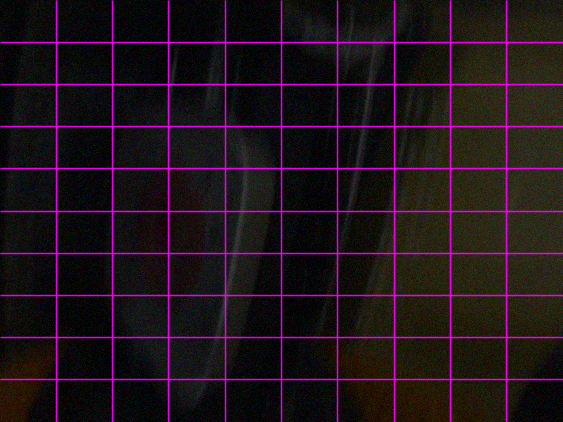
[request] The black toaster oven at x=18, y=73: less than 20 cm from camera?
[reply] Yes
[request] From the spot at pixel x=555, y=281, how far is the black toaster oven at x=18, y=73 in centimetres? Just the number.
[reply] 20.9
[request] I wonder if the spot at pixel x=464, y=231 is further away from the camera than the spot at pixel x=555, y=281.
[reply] Yes
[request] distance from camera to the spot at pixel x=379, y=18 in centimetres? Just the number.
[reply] 16.3
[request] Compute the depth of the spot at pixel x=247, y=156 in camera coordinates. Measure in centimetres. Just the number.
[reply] 16.4
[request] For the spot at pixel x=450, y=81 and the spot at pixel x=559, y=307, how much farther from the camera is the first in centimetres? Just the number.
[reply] 2.6
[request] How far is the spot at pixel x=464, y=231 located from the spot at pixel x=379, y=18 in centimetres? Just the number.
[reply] 10.6
